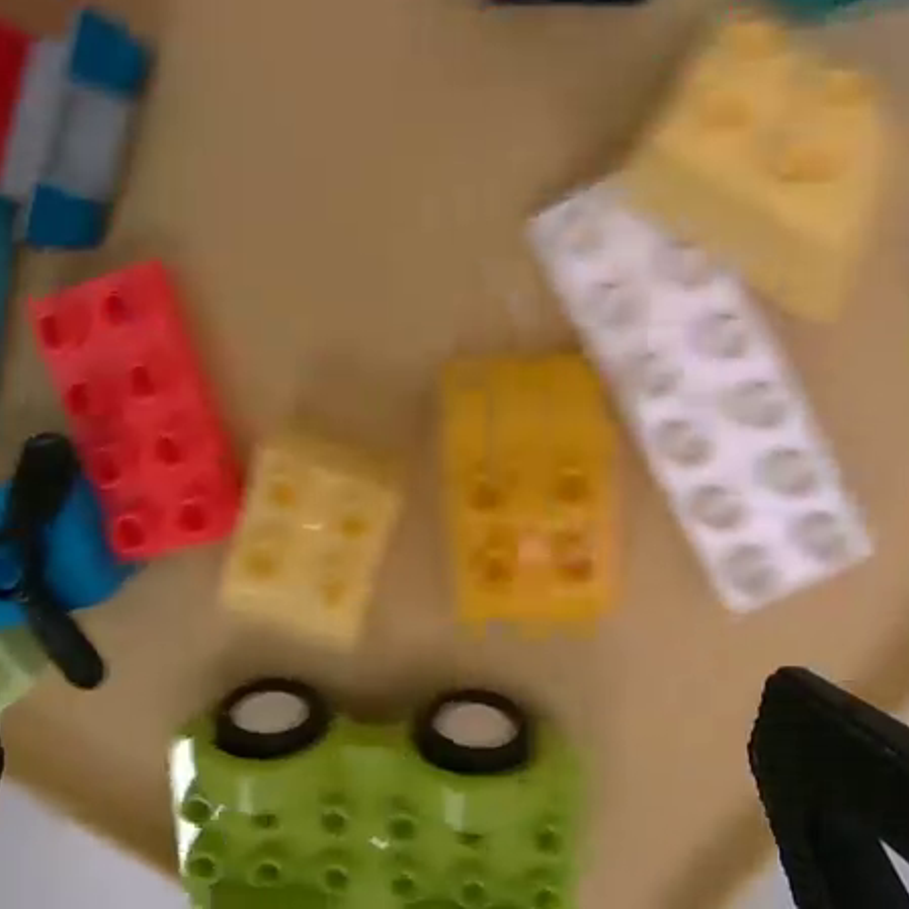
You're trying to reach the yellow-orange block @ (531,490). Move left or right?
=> Right
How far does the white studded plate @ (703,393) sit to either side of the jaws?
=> Right by 6.7 centimeters
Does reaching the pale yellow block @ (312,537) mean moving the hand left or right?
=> Left
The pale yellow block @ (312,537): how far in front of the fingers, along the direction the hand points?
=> ~7.0 centimeters
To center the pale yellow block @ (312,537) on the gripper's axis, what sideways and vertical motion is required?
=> Left by 1.3 centimeters, down by 2.1 centimeters
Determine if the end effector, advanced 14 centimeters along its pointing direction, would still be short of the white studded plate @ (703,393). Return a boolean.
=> False
